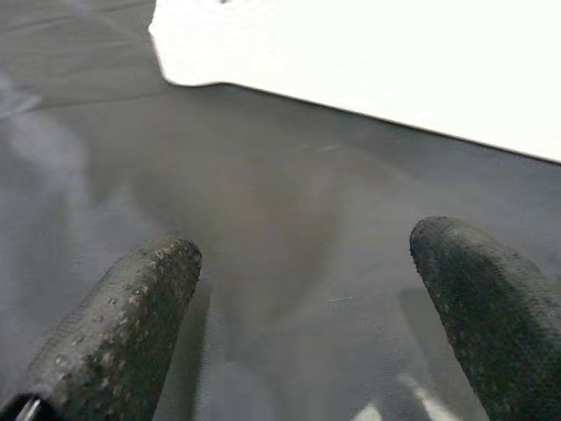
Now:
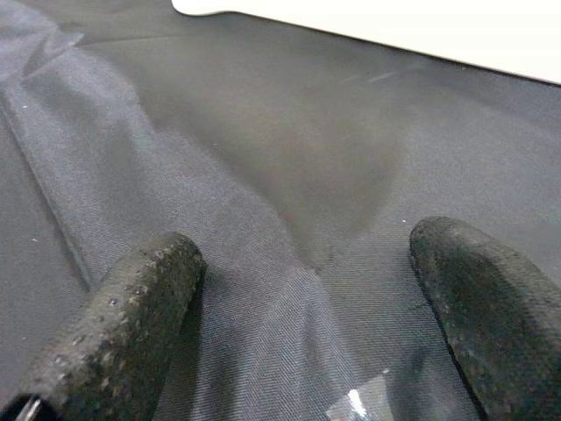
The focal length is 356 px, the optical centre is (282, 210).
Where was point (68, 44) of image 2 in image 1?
[22, 107]
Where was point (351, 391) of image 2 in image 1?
out of view
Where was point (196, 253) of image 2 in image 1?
on the gripper
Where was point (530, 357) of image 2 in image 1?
on the gripper
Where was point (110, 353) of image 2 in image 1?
on the gripper
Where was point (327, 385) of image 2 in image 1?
out of view
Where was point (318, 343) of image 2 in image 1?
out of view
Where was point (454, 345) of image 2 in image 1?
on the gripper
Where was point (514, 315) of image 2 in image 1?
on the gripper
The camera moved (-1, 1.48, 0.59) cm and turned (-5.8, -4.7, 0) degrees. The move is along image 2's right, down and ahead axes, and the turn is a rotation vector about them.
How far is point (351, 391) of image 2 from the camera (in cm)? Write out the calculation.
Same point in image 1: out of view, so can't triangulate
Depth ~ 8.6 cm
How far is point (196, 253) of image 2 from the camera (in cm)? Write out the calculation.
Same point in image 1: it moves with the camera, so can't triangulate
Depth ~ 9.6 cm
